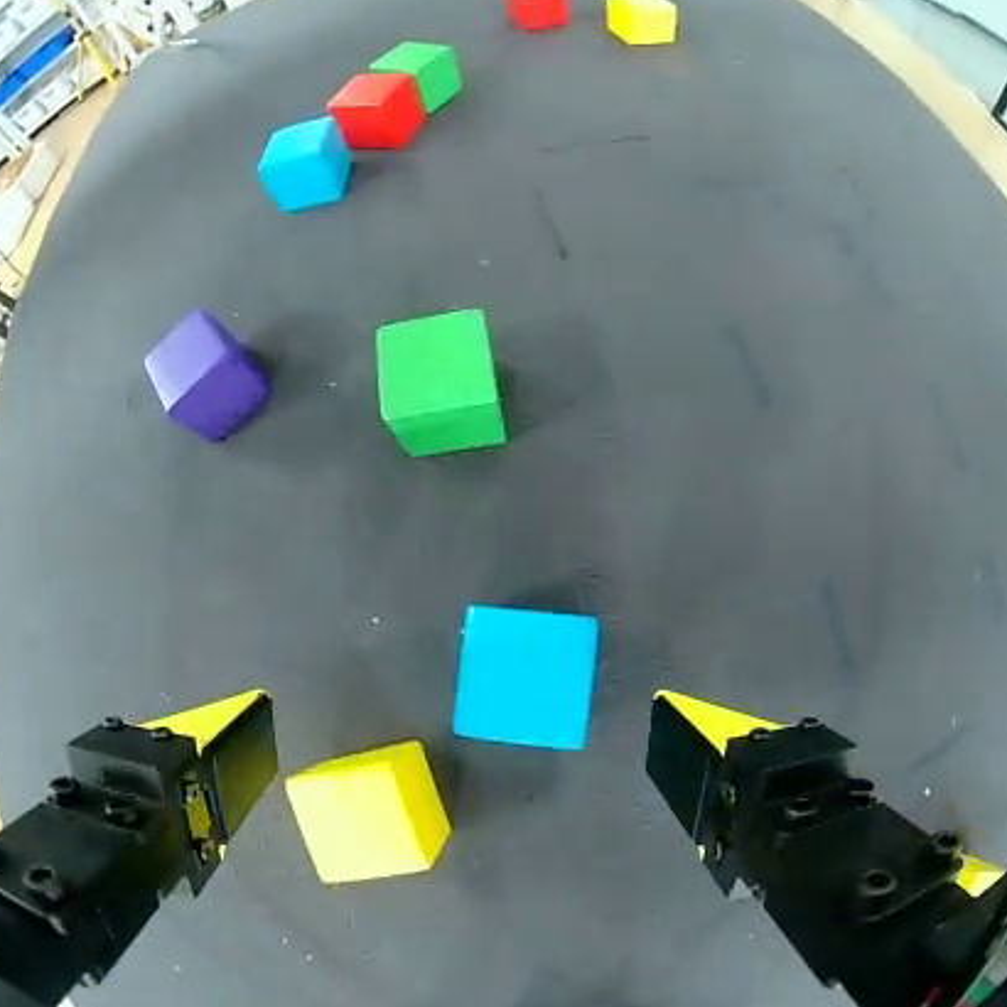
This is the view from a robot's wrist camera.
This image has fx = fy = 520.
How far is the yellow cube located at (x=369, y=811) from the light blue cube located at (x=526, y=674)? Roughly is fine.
Approximately 5 cm
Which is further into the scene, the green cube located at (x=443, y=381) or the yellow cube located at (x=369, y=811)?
The green cube
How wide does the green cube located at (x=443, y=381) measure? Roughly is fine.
Approximately 3 cm
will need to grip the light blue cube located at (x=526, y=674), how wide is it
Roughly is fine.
Approximately 3 cm
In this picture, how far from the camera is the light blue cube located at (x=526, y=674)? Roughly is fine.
Approximately 11 cm
